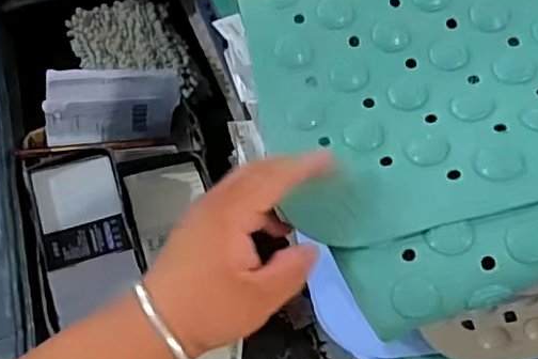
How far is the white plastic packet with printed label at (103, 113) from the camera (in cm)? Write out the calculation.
Endpoints: (42, 103), (180, 102)
Physical span ≈ 17.1 cm
Apparent span = √((180 - 42)² + (103 - 102)²) = 138 px
Focal length ≈ 610 px
Distance = focal length · physical span / apparent span = 610 · 17.1 / 138 = 75.6 cm
